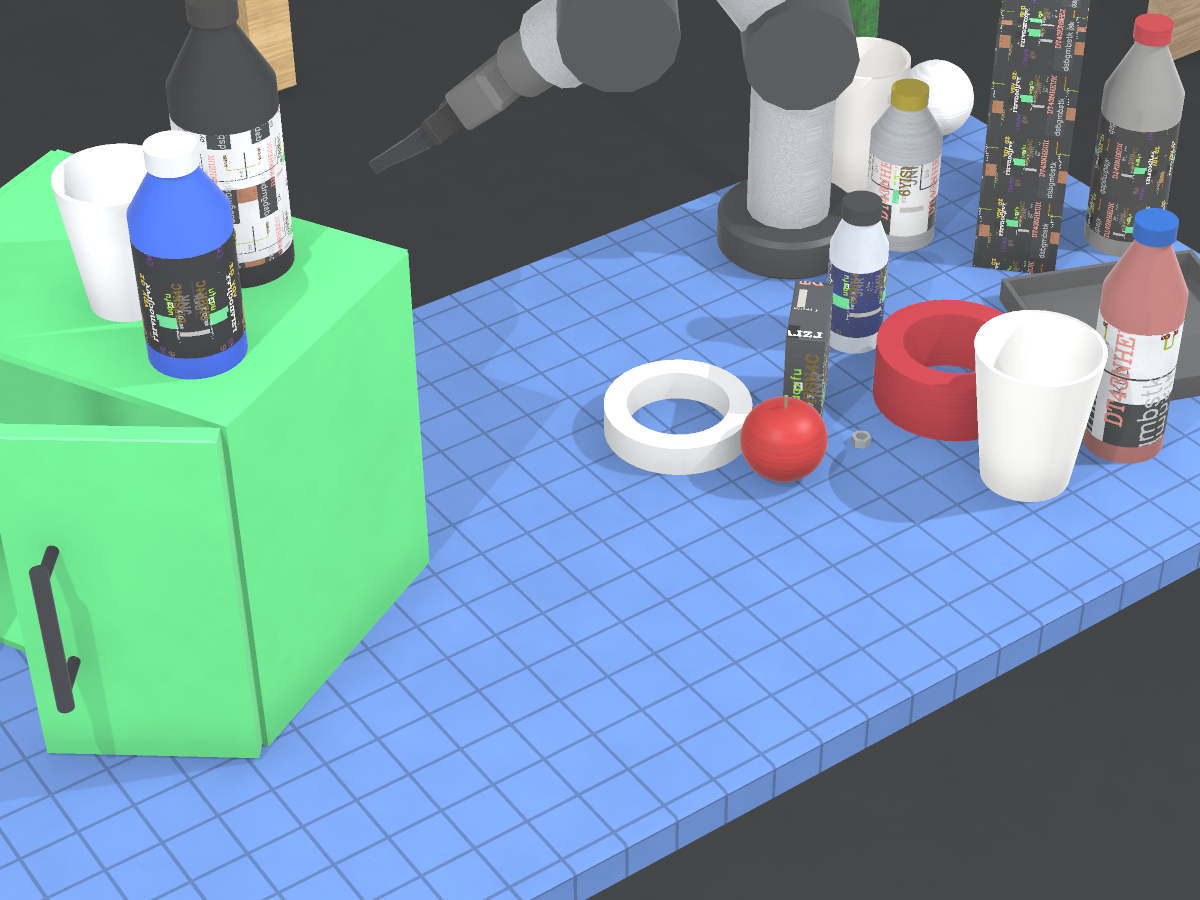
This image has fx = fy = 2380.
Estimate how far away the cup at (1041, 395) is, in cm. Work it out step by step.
Real size ≈ 13.5 cm
Endpoints: (1041, 310), (1041, 500)
Apparent size = 500 - 310 = 190 px
Depth = focal length × real size / apparent size = 2380 × 13.5 / 190 = 169.1 cm
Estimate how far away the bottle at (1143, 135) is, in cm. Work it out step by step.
Real size ≈ 6.2 cm
Endpoints: (1098, 129), (1177, 140)
Apparent size = √((1177 - 1098)² + (140 - 129)²) = 80 px
Depth = focal length × real size / apparent size = 2380 × 6.2 / 80 = 184.4 cm
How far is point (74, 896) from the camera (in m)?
1.411
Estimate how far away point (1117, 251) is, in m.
1.939
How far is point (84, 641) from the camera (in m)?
1.440
